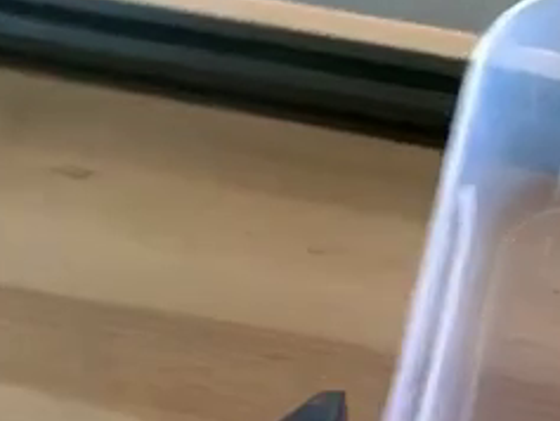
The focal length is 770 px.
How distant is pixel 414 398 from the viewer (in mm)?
137

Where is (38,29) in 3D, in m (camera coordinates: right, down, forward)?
(-0.072, -0.055, 0.259)

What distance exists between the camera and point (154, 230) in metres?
0.241

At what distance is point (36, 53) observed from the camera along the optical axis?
0.883ft

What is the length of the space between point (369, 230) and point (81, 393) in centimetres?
9.3

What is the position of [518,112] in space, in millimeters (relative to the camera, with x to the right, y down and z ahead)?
(57, -24, 180)

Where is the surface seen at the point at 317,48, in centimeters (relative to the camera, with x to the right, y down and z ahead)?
(1.2, -4.7, 23.4)

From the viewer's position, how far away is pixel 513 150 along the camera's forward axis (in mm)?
200

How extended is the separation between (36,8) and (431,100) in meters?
0.128

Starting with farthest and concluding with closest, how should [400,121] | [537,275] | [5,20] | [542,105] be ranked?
[5,20] → [400,121] → [537,275] → [542,105]

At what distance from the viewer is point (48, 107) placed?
0.882ft

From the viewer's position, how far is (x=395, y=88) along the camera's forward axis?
0.742 feet

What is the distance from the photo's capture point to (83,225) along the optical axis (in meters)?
0.246

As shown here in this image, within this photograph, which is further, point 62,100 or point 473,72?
point 62,100

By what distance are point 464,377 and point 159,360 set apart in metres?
0.086

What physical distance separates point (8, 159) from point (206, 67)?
0.235 feet

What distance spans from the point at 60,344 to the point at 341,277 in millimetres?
82

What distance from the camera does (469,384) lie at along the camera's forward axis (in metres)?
0.202

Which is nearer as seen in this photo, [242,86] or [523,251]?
[523,251]

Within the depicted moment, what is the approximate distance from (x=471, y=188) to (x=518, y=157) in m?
0.058

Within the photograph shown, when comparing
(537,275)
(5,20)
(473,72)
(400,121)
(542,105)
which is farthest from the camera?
(5,20)

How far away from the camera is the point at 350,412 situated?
204 millimetres

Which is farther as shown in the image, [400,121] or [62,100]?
[62,100]
